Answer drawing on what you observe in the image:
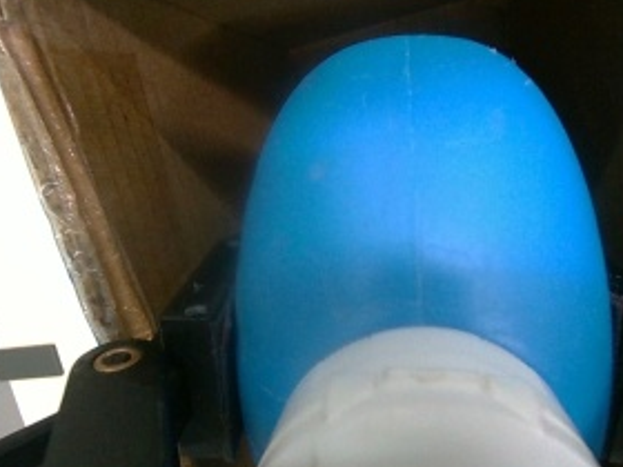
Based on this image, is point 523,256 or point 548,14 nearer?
point 523,256

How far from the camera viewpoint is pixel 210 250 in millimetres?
98

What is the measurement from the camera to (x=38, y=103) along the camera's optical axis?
0.067m

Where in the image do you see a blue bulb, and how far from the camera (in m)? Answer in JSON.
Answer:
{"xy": [419, 243], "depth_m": 0.062}

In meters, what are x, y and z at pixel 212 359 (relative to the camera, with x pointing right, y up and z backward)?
(-0.013, -0.017, -0.067)

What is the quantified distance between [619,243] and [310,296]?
78mm

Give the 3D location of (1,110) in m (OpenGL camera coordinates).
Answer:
(-0.166, 0.066, -0.273)

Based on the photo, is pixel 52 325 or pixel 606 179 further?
pixel 52 325

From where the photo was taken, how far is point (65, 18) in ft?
0.242

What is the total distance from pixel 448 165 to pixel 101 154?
0.052 metres

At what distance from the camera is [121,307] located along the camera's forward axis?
0.071 metres

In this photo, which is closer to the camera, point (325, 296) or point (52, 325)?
point (325, 296)

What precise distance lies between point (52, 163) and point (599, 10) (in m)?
0.113

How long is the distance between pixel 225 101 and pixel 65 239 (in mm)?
64

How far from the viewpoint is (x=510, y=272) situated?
6.2 cm

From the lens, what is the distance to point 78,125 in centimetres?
7.3

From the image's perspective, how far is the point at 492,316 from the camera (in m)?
0.060

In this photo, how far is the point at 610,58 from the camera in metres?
0.099
